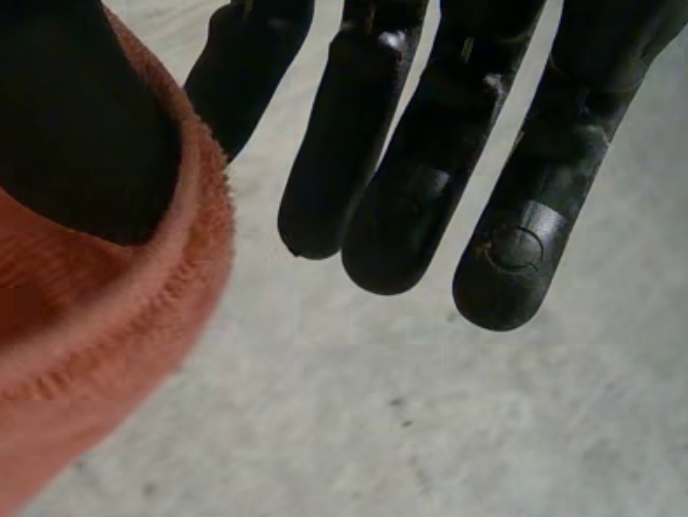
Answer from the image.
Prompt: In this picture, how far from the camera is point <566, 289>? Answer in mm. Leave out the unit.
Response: 871

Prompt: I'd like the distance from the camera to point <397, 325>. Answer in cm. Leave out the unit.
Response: 74.4

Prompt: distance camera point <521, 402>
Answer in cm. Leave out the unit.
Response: 78.2

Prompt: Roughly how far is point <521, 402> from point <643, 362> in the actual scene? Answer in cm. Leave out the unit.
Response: 20.8

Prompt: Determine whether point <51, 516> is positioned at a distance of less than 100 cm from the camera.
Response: Yes

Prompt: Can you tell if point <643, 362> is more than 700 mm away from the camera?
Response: Yes

